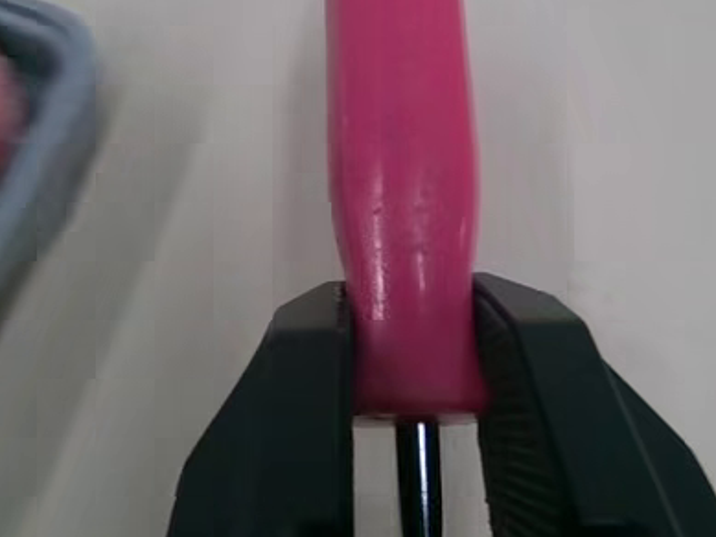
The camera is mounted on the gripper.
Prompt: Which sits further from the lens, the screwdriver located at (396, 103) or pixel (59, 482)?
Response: pixel (59, 482)

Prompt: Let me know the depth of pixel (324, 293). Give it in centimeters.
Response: about 9.6 centimeters

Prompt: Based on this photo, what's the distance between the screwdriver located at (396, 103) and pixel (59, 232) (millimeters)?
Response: about 78 millimeters

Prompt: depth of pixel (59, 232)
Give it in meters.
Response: about 0.140 meters

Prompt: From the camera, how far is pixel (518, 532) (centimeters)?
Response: about 7.4 centimeters

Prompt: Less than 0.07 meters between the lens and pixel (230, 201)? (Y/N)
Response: N

